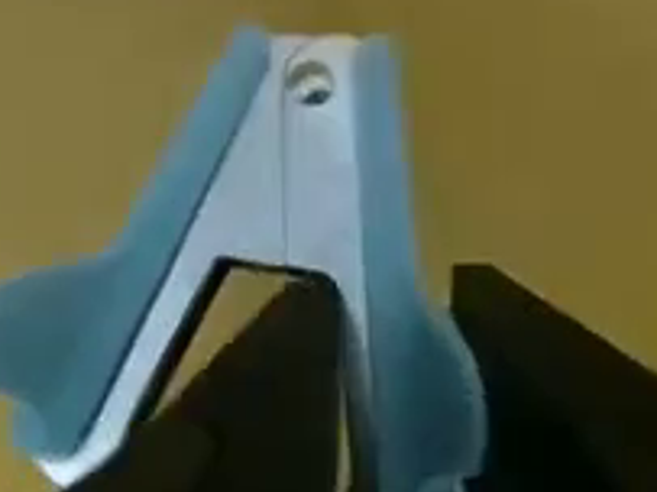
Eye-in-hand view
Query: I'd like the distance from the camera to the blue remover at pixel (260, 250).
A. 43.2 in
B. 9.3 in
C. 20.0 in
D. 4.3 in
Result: D.
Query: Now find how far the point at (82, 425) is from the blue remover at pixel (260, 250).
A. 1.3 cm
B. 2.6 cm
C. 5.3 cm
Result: B.
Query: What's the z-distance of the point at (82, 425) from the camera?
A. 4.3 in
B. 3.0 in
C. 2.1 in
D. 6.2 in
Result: A.
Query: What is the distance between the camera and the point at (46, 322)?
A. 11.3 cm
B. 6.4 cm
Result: A.
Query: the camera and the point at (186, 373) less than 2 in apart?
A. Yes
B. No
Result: B.
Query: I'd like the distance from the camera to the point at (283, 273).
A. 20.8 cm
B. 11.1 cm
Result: B.
